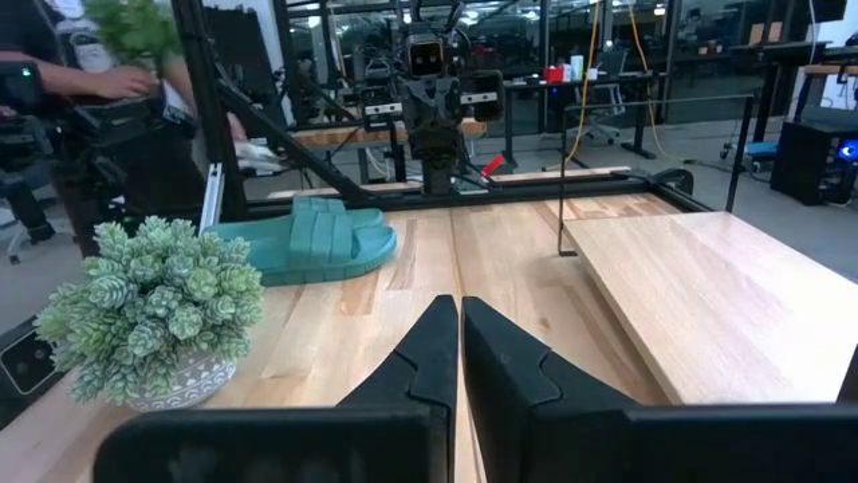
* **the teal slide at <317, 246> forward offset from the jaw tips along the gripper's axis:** 388 millimeters.
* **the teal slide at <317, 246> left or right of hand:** Left.
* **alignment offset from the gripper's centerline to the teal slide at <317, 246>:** 144 millimeters left / 135 millimeters down.
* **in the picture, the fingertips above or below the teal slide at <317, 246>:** Below.
